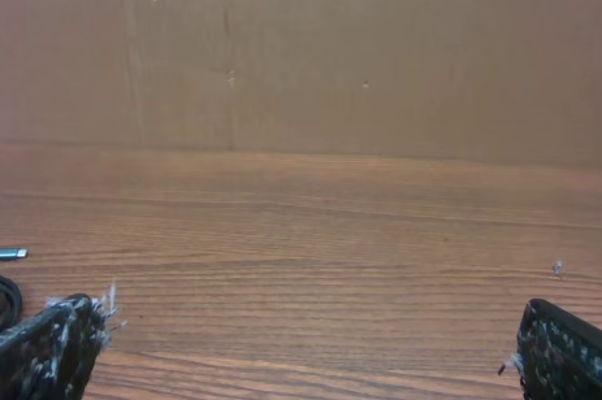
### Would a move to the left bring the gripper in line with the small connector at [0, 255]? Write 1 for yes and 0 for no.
1

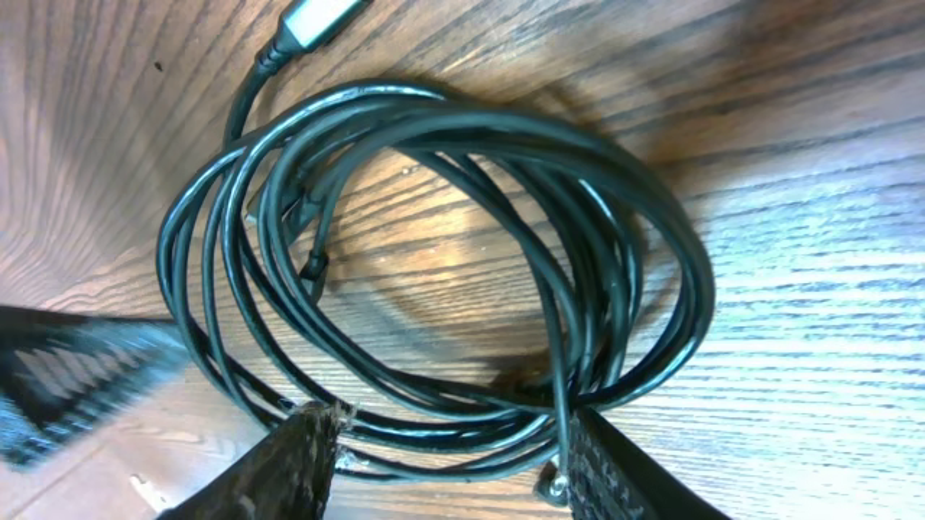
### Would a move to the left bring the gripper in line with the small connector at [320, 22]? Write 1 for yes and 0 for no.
1

